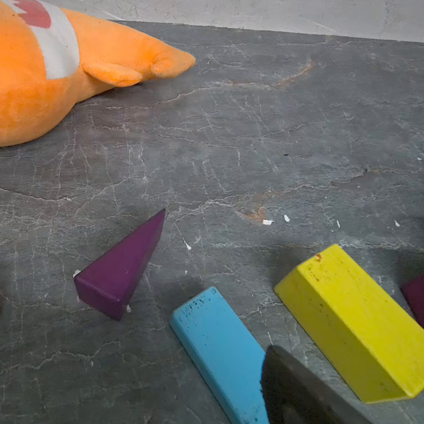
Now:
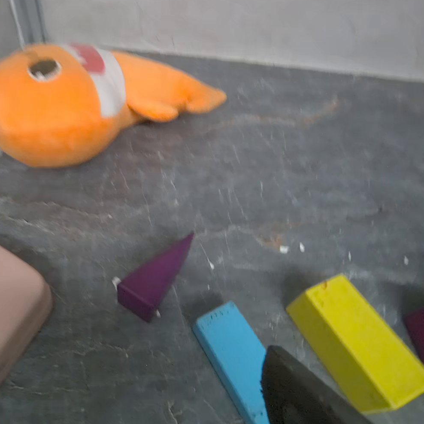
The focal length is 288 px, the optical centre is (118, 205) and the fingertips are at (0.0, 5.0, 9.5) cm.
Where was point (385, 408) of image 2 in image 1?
[399, 397]
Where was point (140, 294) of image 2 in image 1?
[106, 287]
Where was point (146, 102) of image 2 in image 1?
[105, 65]
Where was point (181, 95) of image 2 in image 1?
[144, 58]
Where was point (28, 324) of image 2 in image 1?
out of view
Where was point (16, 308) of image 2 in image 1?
out of view
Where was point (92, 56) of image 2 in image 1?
[34, 8]
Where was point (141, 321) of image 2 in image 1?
[109, 319]
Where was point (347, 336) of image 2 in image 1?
[349, 314]
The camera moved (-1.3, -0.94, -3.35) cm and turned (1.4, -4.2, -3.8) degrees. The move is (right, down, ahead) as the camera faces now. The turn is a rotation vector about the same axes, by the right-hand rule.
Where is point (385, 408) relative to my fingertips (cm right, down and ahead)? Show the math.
In image 1: (399, 397)
Lens distortion: small
With the camera's turn undone = (399, 397) rotated by (-1.4, 4.2, 3.8) degrees = (434, 444)
Shift in x = 434 - 385 = 49 px
Pixels from centre = 434 - 118 = 316 px
Depth = (focal length * move right - pixels from centre * move ahead) / shift = (288 * (-1.3) - 316 * (-3.35)) / 49 = (-374.4 - (-1058.6)) / 49 = 684.2 / 49 = 14.0 cm
Right of the camera: about 13.0 cm
Down from the camera: about 9.3 cm
From the fingertips = (right, down, depth) - fingertips = (13.0, 9.3, 14.0) - (0.0, 5.0, 9.5) = (13.0, 4.3, 4.5) cm
Between the fingers? no
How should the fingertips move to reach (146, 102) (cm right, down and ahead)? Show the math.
In image 1: (105, 65)
Lens distortion: small
With the camera's turn undone = (105, 65) rotated by (-1.4, 4.2, 3.8) degrees = (135, 74)
Shift in y = 74 - 102 = -28 px
Pixels from centre = 74 - 205 = -131 px
Depth = (focal length * move down - pixels from centre * move ahead) / shift = (288 * (-0.94) - (-131) * (-3.35)) / (-28) = (-270.72 - 438.85) / (-28) = -709.57 / (-28) = 25.3 cm
Right of the camera: about 2.5 cm
Down from the camera: about -8.5 cm
From the fingertips = (right, down, depth) - fingertips = (2.5, -8.5, 25.3) - (0.0, 5.0, 9.5) = (2.5, -13.5, 15.8) cm
Between the fingers? no
